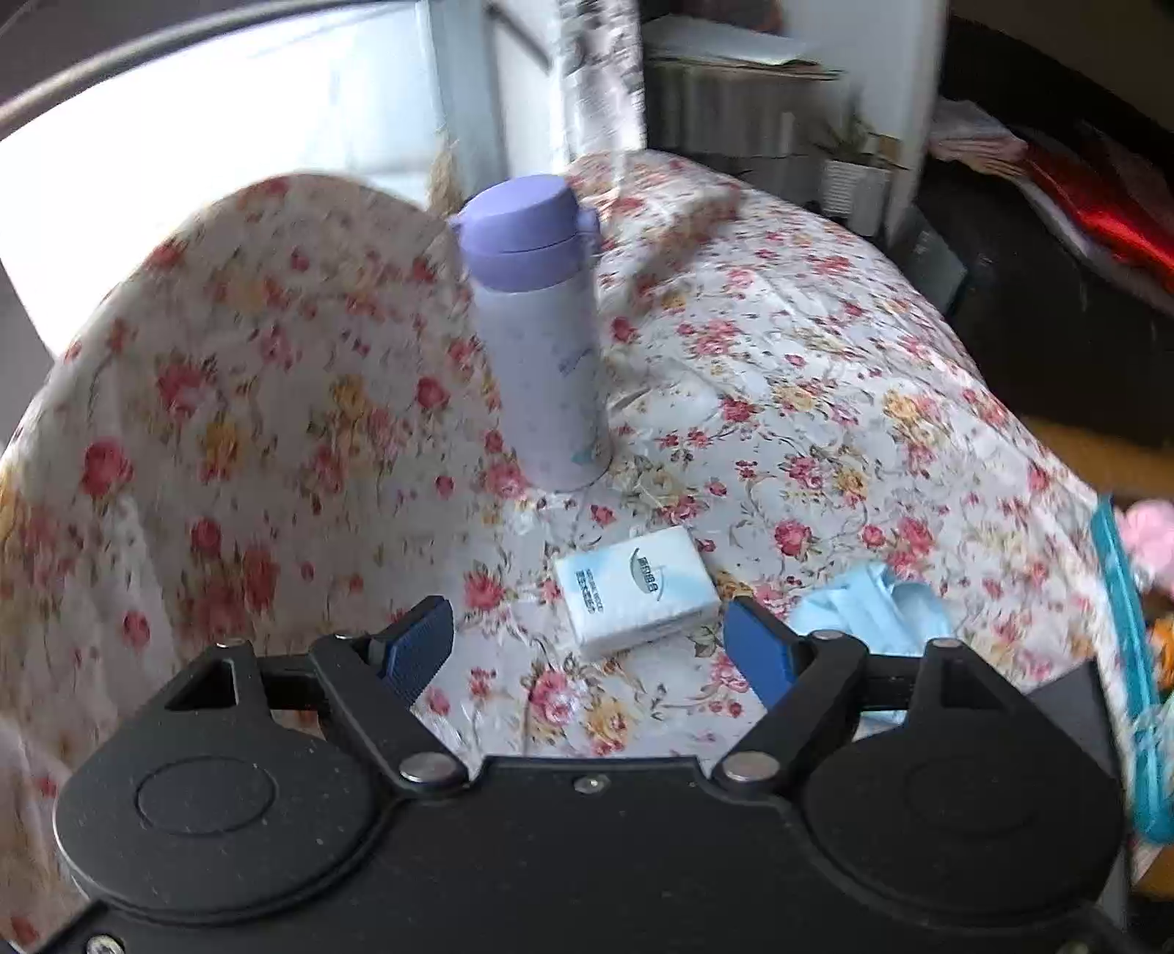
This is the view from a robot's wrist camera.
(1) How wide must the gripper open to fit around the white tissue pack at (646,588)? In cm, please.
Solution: 7 cm
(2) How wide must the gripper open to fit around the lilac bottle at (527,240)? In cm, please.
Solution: 6 cm
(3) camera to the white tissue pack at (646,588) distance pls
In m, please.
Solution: 0.26 m
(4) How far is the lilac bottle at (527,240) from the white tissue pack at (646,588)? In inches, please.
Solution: 7 in
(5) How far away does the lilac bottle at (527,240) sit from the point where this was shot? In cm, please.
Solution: 22 cm
